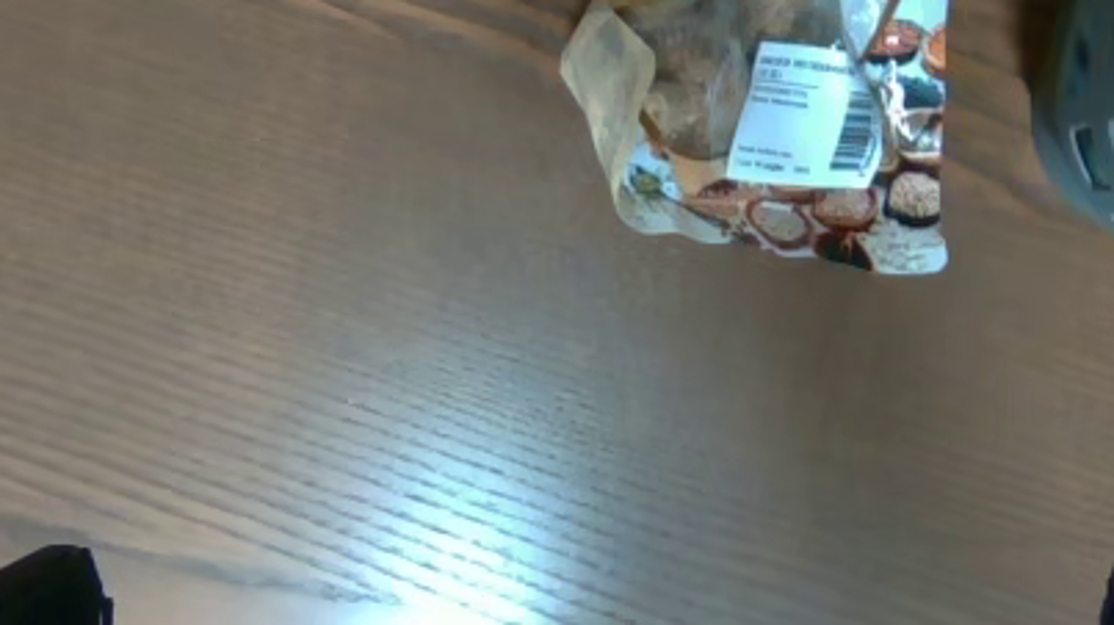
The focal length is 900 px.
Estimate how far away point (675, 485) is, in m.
0.297
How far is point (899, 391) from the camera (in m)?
0.292
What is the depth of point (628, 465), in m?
0.297
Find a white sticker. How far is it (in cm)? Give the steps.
Position in the image: (811, 120)
Edge pixels: (801, 187), (815, 47)
Apparent span = sqrt((815 - 801)^2 + (187 - 47)^2) = 141 px
Physical span: about 4.0 cm
Distance from the camera = focal length * physical span / apparent span = 900 * 4.0 / 141 = 25.5 cm
